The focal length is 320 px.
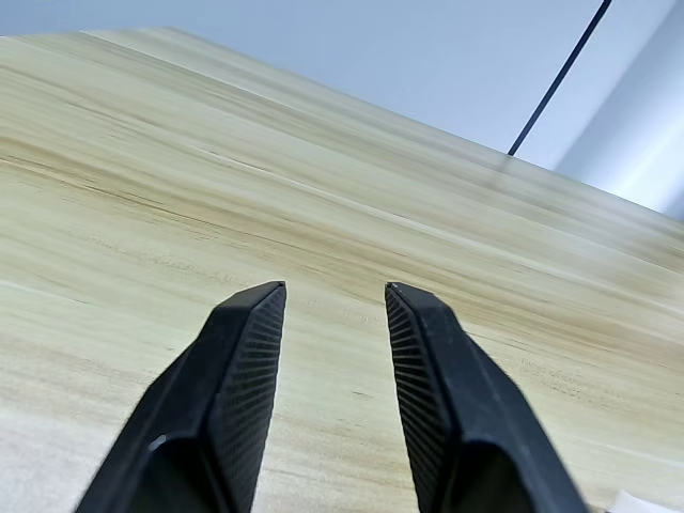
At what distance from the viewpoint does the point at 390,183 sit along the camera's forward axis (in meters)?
0.398

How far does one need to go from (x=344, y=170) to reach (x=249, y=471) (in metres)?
0.357

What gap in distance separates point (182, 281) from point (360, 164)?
0.297m

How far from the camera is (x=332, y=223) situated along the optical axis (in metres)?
0.282

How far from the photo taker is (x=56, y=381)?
128mm

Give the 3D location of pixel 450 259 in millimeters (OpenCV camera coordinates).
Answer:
(98, -15, 298)

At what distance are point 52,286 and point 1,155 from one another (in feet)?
0.455

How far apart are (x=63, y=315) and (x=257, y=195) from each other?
166 millimetres

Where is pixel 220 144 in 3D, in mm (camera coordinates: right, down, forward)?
(-126, -133, 330)

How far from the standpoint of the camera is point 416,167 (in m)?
0.484

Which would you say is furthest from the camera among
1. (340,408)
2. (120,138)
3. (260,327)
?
(120,138)

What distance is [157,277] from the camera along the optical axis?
18.3 cm

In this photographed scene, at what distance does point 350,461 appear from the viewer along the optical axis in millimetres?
139

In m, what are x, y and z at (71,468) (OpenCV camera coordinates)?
(-0.094, 0.067, 0.110)

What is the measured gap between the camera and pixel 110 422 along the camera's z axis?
124 mm

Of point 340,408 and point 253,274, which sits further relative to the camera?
point 253,274

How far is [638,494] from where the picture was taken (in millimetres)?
167

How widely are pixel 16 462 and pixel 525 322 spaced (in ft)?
0.974

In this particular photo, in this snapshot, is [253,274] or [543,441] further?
[253,274]

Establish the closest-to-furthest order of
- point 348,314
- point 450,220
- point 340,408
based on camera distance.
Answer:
1. point 340,408
2. point 348,314
3. point 450,220

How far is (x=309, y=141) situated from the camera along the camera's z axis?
1.381ft

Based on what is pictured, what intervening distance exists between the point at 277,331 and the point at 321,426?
0.255 feet

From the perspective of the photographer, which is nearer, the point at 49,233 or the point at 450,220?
the point at 49,233
